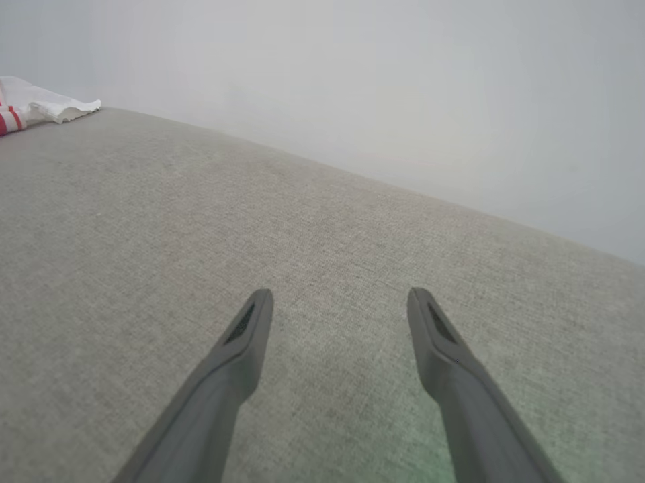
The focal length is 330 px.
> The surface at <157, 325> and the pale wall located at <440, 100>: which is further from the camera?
pale wall located at <440, 100>
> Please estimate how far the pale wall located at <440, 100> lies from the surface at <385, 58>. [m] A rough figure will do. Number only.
0.08
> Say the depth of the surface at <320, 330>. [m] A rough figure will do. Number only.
0.15
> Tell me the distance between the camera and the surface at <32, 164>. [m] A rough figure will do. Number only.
0.28
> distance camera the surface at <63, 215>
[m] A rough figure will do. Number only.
0.22
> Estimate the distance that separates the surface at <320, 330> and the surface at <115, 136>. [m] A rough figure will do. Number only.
0.32
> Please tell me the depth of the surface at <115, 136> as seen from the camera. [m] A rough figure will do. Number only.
0.34
